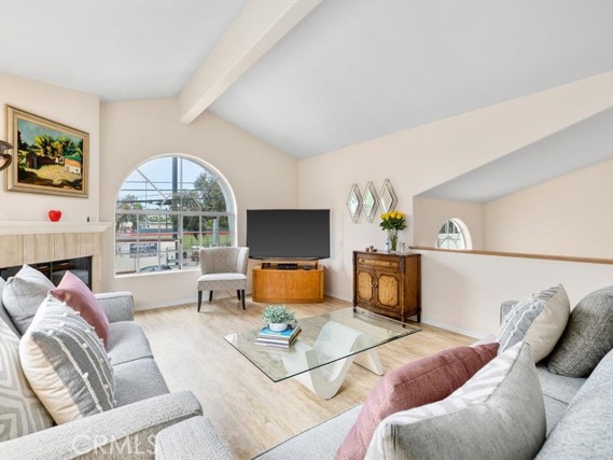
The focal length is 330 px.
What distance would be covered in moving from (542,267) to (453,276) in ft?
2.71

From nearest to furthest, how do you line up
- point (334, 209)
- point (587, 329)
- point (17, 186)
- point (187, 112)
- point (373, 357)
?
1. point (587, 329)
2. point (373, 357)
3. point (17, 186)
4. point (187, 112)
5. point (334, 209)

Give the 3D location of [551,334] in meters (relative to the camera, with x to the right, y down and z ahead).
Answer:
(1.11, 0.48, 1.53)

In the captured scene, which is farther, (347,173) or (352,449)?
(347,173)

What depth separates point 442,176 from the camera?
3.70 metres

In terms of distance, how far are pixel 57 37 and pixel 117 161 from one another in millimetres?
1836

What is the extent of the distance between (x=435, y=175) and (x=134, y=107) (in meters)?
3.95

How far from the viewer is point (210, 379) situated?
247cm

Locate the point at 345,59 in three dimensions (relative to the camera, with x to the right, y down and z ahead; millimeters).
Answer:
(359, -1606, 3087)

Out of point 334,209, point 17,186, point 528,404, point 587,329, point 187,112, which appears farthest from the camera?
point 334,209

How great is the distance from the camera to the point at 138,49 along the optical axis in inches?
115

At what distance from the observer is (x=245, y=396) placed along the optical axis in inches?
87.6

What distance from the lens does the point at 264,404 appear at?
2.14 meters

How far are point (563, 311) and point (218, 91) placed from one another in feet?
11.2

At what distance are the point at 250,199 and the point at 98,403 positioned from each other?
14.3 feet

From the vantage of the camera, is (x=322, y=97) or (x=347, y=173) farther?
(x=347, y=173)

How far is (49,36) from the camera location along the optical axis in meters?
2.50

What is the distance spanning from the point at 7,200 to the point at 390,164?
13.8 ft

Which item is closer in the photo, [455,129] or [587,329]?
[587,329]

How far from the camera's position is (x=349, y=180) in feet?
15.8

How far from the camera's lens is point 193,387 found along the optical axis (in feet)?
7.72

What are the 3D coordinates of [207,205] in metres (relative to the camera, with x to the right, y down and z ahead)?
(-1.55, -0.39, 5.01)

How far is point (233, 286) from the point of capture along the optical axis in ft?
14.2
